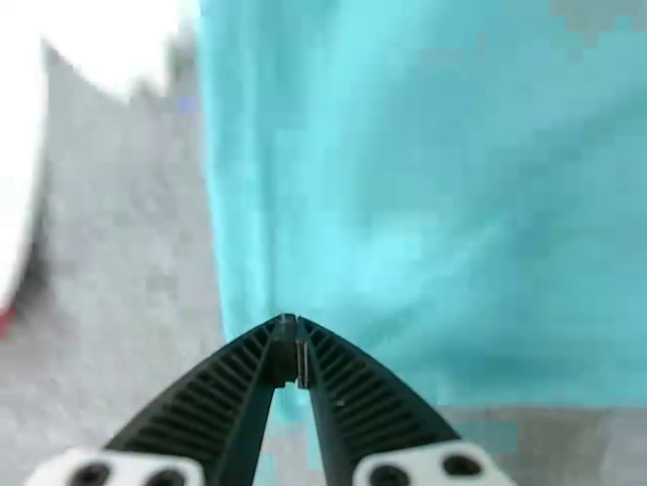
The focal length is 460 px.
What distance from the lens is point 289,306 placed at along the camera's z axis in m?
0.176

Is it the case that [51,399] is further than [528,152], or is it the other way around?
[51,399]

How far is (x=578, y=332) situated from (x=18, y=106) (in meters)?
0.214

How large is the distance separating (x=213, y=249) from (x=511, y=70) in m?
0.115

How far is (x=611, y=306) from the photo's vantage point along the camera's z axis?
17.5 centimetres

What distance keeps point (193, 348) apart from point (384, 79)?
0.406ft

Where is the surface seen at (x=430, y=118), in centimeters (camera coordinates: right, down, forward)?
(3.8, -3.8, 14.8)

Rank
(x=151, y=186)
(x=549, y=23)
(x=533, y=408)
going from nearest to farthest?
(x=549, y=23), (x=151, y=186), (x=533, y=408)

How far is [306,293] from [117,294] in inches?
2.84

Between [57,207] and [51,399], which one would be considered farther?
[51,399]

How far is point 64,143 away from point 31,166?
0.050 feet

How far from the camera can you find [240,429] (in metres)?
0.087

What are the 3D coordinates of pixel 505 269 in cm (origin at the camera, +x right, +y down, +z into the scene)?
(7.1, 1.1, 16.9)

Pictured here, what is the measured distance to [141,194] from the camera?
16.1cm

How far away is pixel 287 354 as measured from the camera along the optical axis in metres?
0.118

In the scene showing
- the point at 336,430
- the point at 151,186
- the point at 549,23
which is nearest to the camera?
the point at 336,430

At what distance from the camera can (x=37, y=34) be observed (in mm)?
136

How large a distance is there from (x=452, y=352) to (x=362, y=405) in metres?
0.104

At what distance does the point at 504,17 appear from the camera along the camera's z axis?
0.444 ft

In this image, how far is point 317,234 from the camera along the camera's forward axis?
0.165 metres

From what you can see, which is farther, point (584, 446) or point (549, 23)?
point (584, 446)

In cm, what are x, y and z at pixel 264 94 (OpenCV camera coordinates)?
(-1.5, -4.5, 14.5)

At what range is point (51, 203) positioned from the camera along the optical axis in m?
0.163
